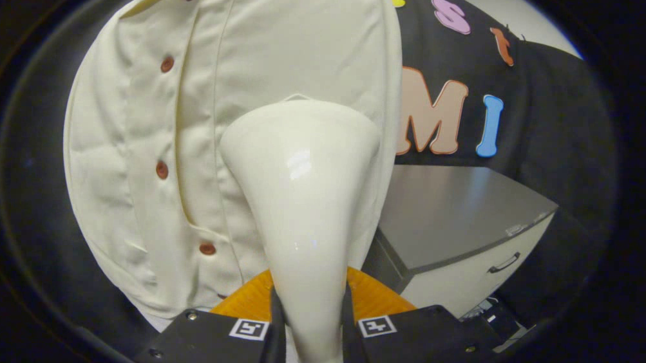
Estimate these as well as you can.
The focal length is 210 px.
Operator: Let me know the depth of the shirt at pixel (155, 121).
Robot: approximately 12.4 cm
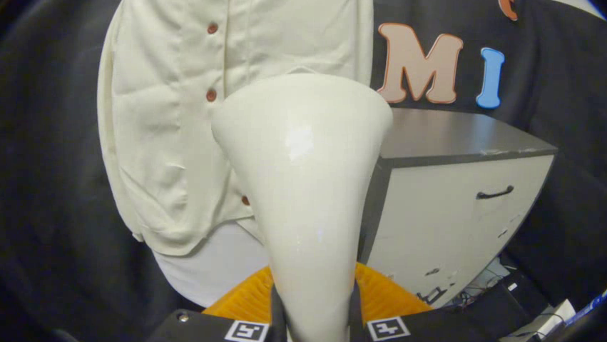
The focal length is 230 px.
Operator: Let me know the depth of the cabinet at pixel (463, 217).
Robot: approximately 36.0 cm
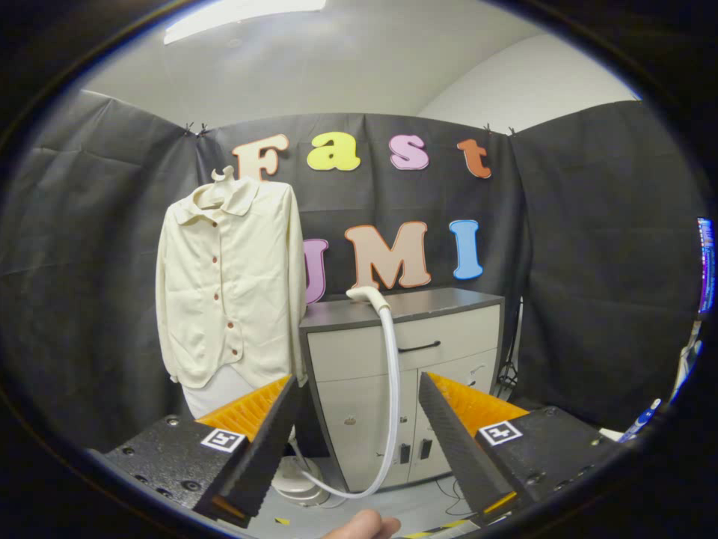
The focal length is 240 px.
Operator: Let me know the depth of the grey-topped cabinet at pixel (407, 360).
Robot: approximately 54.2 cm
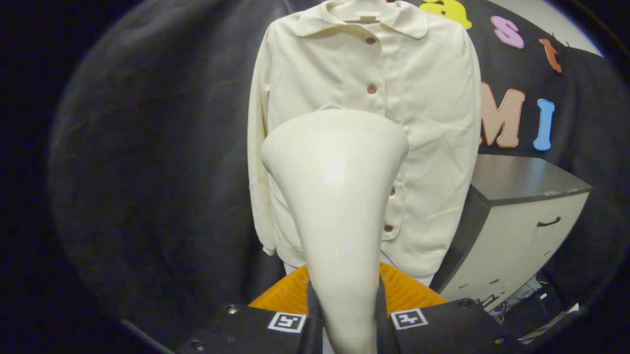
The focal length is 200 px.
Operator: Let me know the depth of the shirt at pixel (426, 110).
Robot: approximately 26.4 cm
